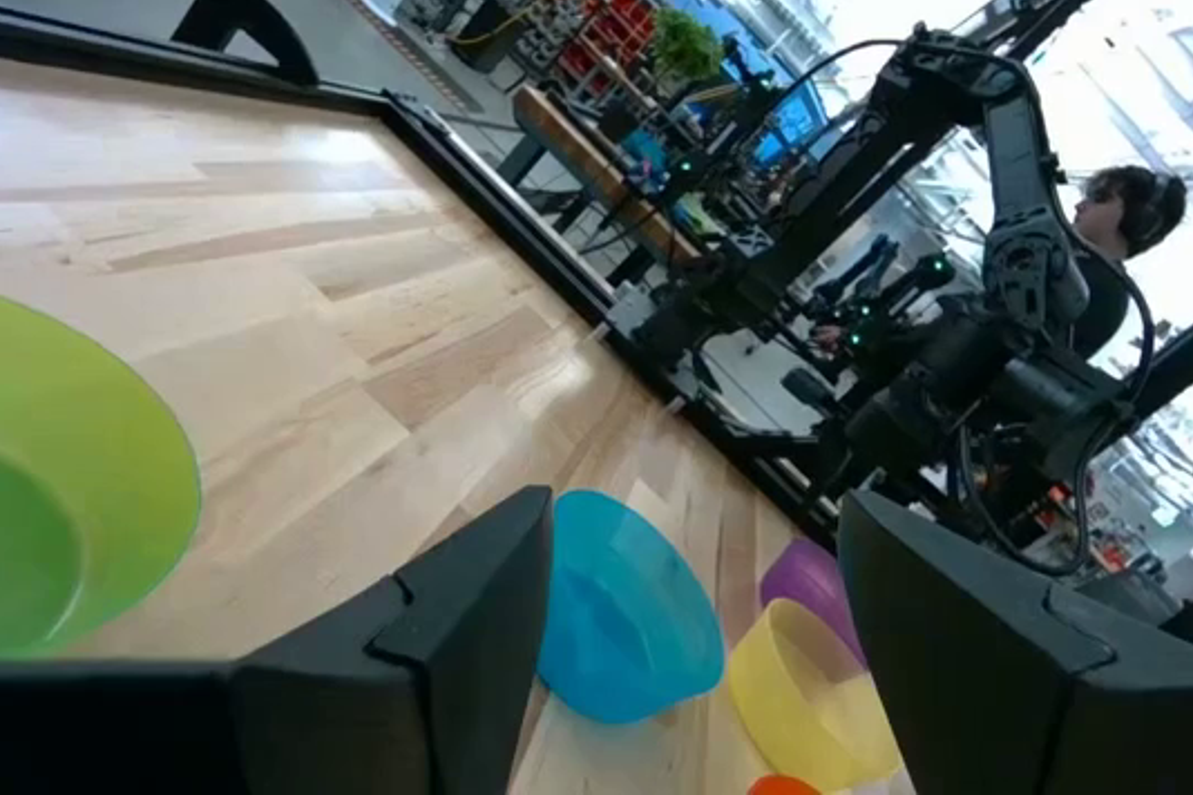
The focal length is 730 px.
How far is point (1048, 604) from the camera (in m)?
0.070
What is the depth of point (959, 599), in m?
0.073
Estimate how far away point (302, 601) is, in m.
0.268
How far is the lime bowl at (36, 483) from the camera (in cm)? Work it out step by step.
Actual size ≈ 9.2 cm
Edge pixels: (62, 324), (62, 644)
Size in pixels = 644 − 324 = 320 px
Depth = focal length × actual size / size in pixels = 730 × 9.2 / 320 = 21.0 cm
